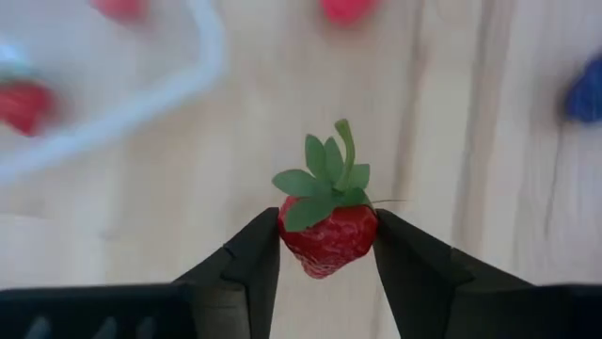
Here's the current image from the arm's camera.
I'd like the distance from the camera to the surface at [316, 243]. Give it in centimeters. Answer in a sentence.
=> The depth of the surface at [316, 243] is 10.3 cm.
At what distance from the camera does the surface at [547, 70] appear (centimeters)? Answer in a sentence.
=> Measured from the camera, the surface at [547, 70] is 23.0 cm away.
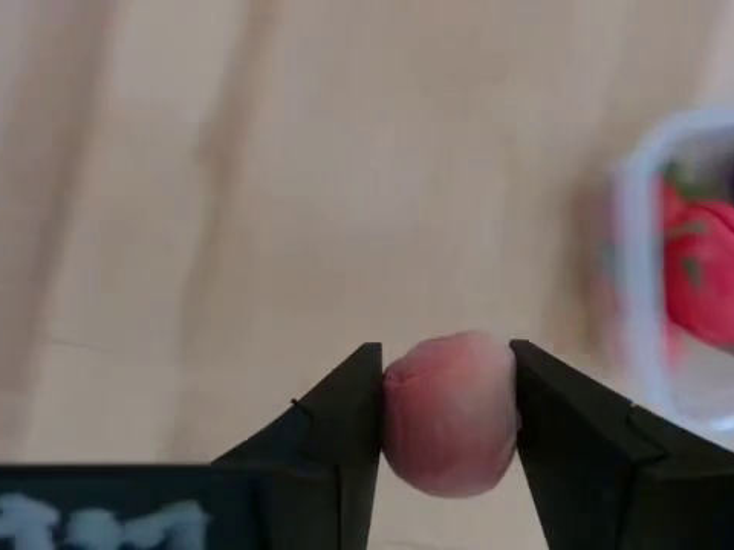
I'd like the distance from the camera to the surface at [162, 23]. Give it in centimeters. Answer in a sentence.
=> The depth of the surface at [162, 23] is 17.2 cm.
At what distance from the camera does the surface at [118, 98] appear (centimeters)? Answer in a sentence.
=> Measured from the camera, the surface at [118, 98] is 17.2 cm away.
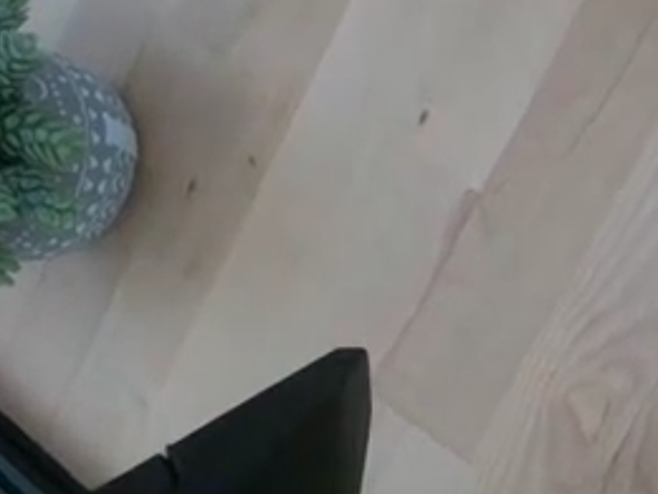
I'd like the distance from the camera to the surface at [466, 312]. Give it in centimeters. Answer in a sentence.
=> The depth of the surface at [466, 312] is 31.6 cm.
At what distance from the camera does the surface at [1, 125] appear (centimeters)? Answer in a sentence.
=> Measured from the camera, the surface at [1, 125] is 33.0 cm away.
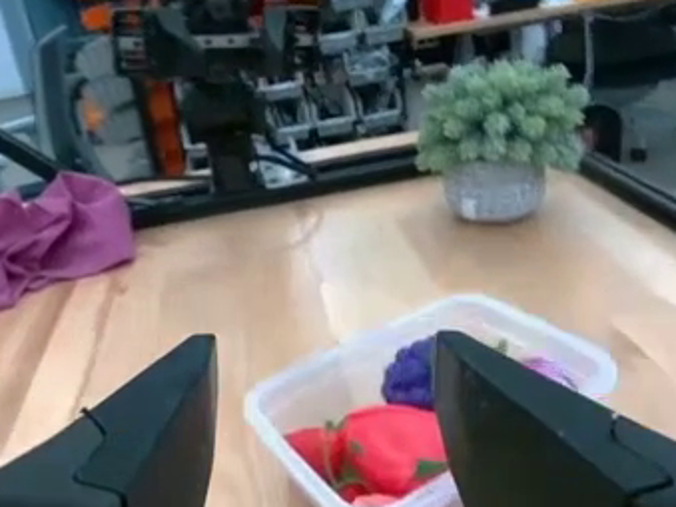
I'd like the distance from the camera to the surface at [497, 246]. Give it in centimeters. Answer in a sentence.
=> The depth of the surface at [497, 246] is 59.3 cm.
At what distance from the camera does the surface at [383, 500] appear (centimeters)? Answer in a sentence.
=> Measured from the camera, the surface at [383, 500] is 30.9 cm away.
